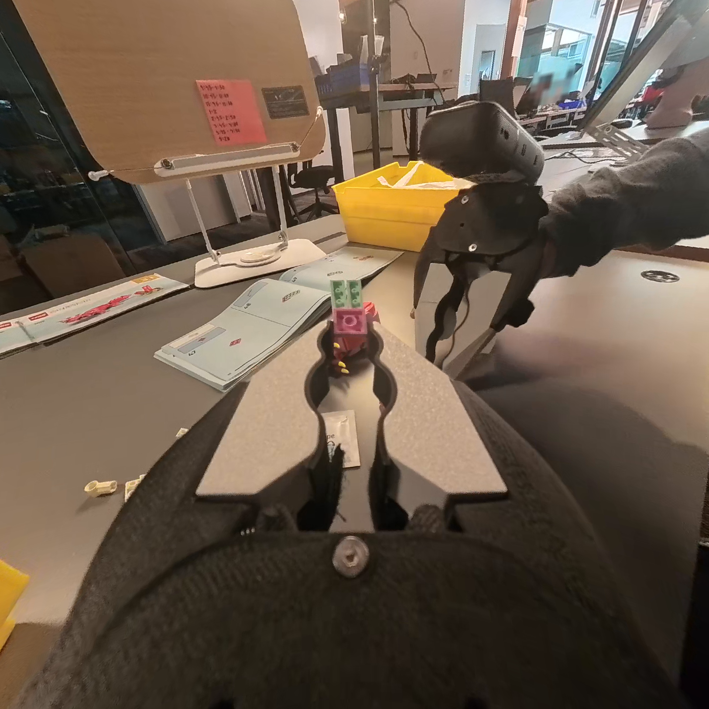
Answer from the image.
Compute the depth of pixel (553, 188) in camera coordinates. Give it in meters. Roughly 0.77 metres from the viewpoint.
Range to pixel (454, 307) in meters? Roughly 0.27 metres.
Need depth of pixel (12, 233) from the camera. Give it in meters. Maybe 3.01 metres.
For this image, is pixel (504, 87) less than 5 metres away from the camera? yep
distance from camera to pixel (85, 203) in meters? 3.31 metres, roughly.
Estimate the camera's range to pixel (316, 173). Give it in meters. I'd say 3.04 metres.
